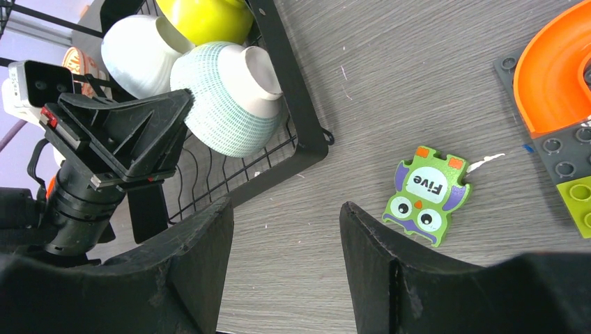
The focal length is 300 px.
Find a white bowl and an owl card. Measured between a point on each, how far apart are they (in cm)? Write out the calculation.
White bowl: pixel (224, 71), depth ≈ 24.0 cm
Owl card: pixel (431, 194), depth ≈ 22.8 cm
Difference in the image plane ≈ 18.7 cm
Depth difference = 24.0 - 22.8 = 1.2 cm
Total distance = √(difference in the image plane² + depth difference²) = √(18.7² + 1.2²) = 18.7 cm
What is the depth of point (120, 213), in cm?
57.8
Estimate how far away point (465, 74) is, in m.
0.23
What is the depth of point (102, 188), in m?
0.24
